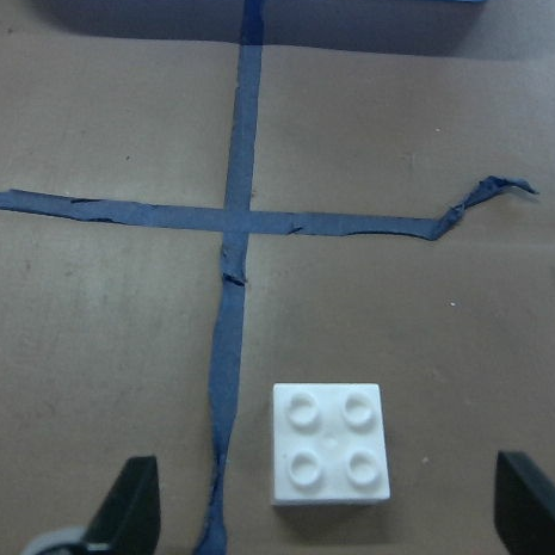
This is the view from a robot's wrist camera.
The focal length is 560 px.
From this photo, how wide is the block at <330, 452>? 3.1 centimetres
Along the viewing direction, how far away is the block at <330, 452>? 15.8 centimetres
